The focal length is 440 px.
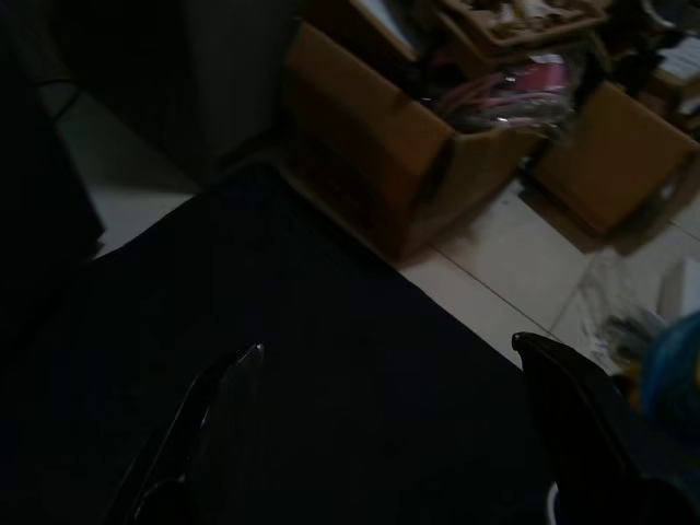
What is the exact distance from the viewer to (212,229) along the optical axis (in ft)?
3.001

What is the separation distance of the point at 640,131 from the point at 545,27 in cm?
32.9

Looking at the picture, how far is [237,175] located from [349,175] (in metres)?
0.279

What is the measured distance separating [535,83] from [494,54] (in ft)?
0.329

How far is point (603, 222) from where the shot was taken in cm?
100.1

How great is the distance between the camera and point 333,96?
0.796m

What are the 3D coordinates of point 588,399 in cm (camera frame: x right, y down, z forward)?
(4.2, 2.5, 7.8)

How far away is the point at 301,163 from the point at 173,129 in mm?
271

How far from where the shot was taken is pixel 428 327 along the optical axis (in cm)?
87.5

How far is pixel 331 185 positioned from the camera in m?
0.944

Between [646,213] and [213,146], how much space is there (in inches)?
37.87

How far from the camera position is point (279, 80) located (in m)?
0.894

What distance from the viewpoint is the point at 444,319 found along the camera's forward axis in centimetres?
88.9

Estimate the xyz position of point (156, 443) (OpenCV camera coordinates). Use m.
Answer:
(-0.033, 0.032, 0.075)

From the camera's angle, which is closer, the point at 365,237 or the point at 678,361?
the point at 678,361

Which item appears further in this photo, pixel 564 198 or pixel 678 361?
pixel 564 198

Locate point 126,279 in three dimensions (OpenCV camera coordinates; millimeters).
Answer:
(-428, 42, 834)

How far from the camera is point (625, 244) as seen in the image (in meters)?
1.065

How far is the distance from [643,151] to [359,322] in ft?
2.196

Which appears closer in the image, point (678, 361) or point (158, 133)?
point (678, 361)

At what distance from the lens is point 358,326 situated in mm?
852
